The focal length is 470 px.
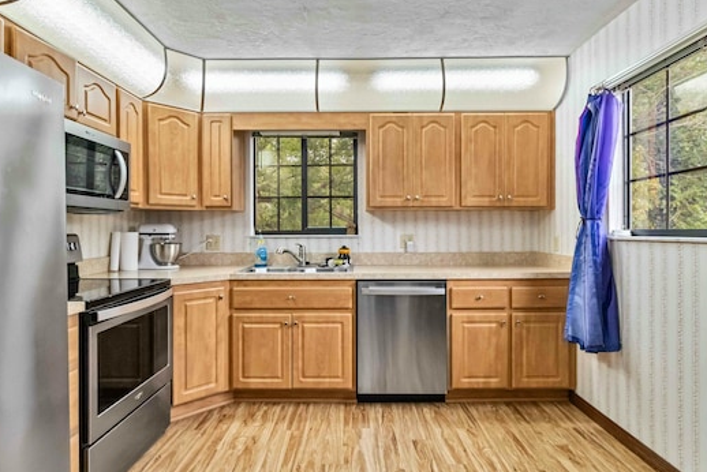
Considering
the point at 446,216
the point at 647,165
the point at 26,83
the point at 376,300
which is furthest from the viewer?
the point at 446,216

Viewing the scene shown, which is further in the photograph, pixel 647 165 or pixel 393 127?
pixel 393 127

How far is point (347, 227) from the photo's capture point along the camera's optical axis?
12.6 feet

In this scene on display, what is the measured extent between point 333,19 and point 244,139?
53.7 inches

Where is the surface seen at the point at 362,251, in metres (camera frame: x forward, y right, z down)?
(3.85, 0.07, 0.13)

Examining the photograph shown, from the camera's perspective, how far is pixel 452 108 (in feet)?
11.4

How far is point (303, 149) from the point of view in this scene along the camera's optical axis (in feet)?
12.7

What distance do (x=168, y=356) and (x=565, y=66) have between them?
130 inches

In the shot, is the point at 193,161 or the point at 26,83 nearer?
the point at 26,83

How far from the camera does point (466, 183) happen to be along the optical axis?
3529 millimetres

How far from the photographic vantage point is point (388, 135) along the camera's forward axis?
11.6 ft

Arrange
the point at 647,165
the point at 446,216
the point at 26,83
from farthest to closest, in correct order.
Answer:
1. the point at 446,216
2. the point at 647,165
3. the point at 26,83

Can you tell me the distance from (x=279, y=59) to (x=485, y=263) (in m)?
2.23

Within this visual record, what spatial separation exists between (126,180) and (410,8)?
188cm

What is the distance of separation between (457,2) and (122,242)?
8.53 feet

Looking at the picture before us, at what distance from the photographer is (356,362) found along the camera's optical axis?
320 centimetres

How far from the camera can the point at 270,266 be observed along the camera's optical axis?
148 inches

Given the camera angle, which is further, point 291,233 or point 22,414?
point 291,233

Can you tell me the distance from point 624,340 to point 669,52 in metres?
1.49

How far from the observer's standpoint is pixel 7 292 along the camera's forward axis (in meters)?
1.16

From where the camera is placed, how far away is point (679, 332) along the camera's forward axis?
2152mm

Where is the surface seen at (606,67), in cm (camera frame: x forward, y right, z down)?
(283, 151, -100)

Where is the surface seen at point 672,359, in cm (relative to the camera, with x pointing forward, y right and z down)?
(220, 148, 58)
